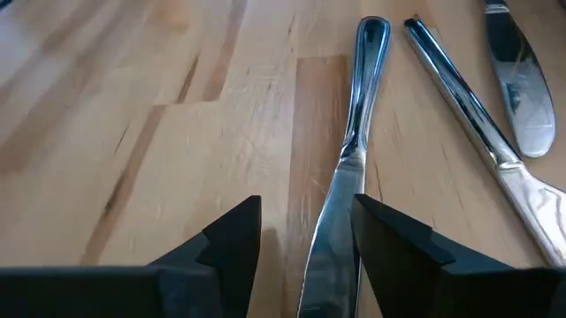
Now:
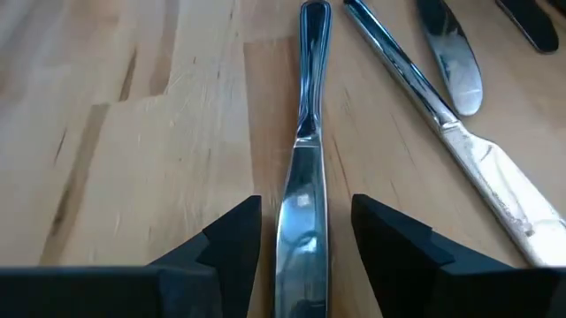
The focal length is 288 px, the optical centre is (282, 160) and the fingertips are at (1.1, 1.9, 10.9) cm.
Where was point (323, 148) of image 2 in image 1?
[366, 173]
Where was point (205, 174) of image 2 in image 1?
[244, 180]
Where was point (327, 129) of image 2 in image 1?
[371, 154]
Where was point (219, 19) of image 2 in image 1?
[278, 34]
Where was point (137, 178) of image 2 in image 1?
[181, 176]
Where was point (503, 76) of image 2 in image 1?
out of view
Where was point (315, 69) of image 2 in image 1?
[365, 89]
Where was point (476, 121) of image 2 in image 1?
[542, 164]
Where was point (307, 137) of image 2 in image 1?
[348, 159]
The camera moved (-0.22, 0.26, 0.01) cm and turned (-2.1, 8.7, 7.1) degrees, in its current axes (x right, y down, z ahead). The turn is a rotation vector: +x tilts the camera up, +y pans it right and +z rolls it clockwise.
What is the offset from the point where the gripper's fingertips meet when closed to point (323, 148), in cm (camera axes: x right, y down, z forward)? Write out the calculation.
Same point in image 1: (366, 173)
Lens distortion: small
Corrected for the turn = (366, 173) rotated by (2.1, -8.7, -7.1) degrees = (321, 155)
Disparity in y = 155 − 148 = 7 px, too small to triangulate
Estimated depth ≈ 12.9 cm
Right of the camera = (x − centre x) × depth ÷ focal length = (323 − 282) × 12.9 ÷ 288 = 1.8 cm
Down from the camera = (y − centre y) × depth ÷ focal length = (148 − 160) × 12.9 ÷ 288 = -0.5 cm
Offset = (right, down, depth) − fingertips = (1.8, -0.5, 12.9) − (1.1, 1.9, 10.9) = (0.7, -2.4, 2.0) cm
Between the fingers? no
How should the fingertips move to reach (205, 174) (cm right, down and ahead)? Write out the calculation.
Same point in image 1: (244, 180)
Lens distortion: small
Corrected for the turn = (244, 180) rotated by (2.1, -8.7, -7.1) degrees = (201, 177)
Disparity in x = 201 − 205 = -4 px, too small to triangulate
Estimated depth ≈ 12.8 cm
Right of the camera = (x − centre x) × depth ÷ focal length = (205 − 282) × 12.8 ÷ 288 = -3.4 cm
Down from the camera = (y − centre y) × depth ÷ focal length = (174 − 160) × 12.8 ÷ 288 = 0.6 cm
Offset = (right, down, depth) − fingertips = (-3.4, 0.6, 12.8) − (1.1, 1.9, 10.9) = (-4.5, -1.3, 1.9) cm
Between the fingers? no
